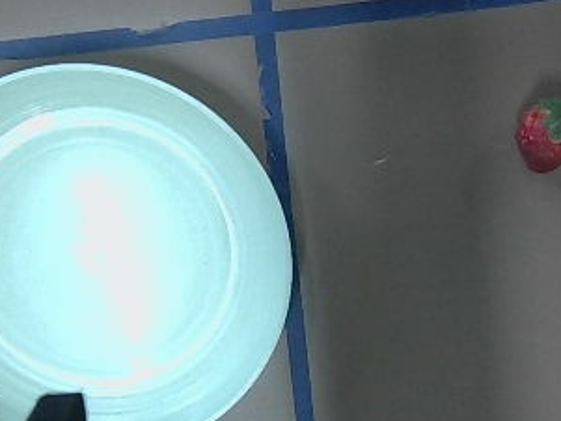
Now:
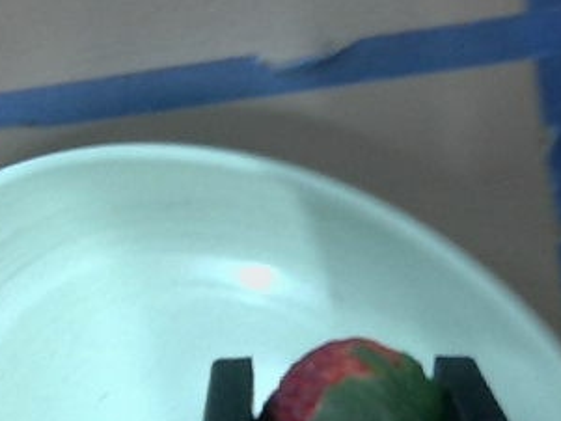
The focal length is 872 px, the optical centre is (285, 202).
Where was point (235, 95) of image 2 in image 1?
[120, 46]
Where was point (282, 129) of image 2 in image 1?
[142, 63]
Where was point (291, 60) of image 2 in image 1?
[147, 30]
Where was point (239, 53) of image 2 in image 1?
[122, 26]
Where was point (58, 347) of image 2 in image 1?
[24, 173]
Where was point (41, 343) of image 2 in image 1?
[15, 171]
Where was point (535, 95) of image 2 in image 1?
[257, 50]
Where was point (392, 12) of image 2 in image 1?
[194, 10]
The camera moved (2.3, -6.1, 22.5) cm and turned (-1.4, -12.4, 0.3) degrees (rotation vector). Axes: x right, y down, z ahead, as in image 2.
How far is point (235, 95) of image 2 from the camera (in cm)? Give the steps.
Same point in image 1: (120, 46)
Lens distortion: small
Corrected for the turn = (120, 46) rotated by (1.4, 12.4, -0.3) degrees = (309, 27)
Disparity in x = 309 - 235 = 74 px
Pixels from centre = 309 - 285 = 24 px
Depth = (focal length · move right - pixels from centre · move ahead) / disparity = (872 · 2.3 - 24 · 22.5) / 74 = (2005.6 - 540) / 74 = 1465.6 / 74 = 19.8 cm
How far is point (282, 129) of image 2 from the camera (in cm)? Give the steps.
Same point in image 1: (142, 63)
Lens distortion: small
Corrected for the turn = (142, 63) rotated by (1.4, 12.4, -0.3) degrees = (331, 43)
Disparity in y = 43 - 129 = -86 px
Pixels from centre = 43 - 202 = -159 px
Depth = (focal length · move down - pixels from centre · move ahead) / disparity = (872 · (-6.1) - (-159) · 22.5) / (-86) = (-5319.2 - (-3577.5)) / (-86) = -1741.7 / (-86) = 20.3 cm
